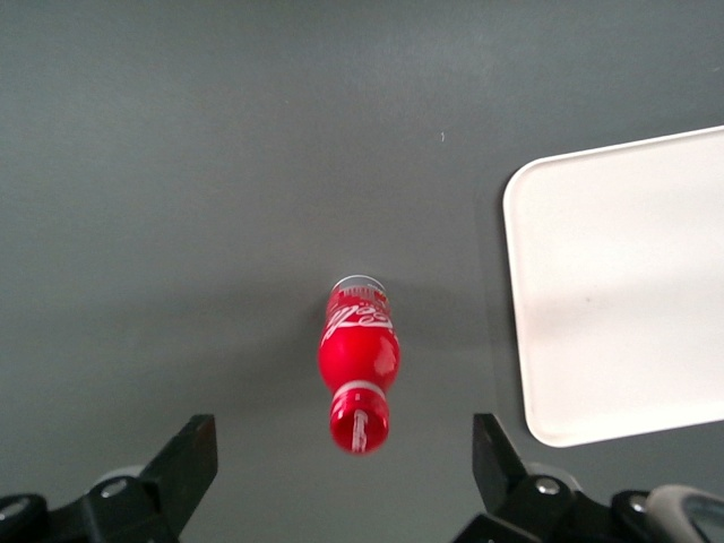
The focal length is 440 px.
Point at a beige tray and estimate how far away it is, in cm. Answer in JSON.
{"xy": [614, 229], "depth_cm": 36.8}
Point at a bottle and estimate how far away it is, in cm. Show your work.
Position in the image: (358, 345)
Edge pixels: (318, 358), (396, 370)
Span in pixels = sqrt((396 - 318)^2 + (370 - 358)^2) = 79 px
True span: about 4.7 cm
Depth = focal length * true span / span in pixels = 440 * 4.7 / 79 = 26.2 cm
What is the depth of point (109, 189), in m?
0.349
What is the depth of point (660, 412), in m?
0.406
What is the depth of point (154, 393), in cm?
38.9
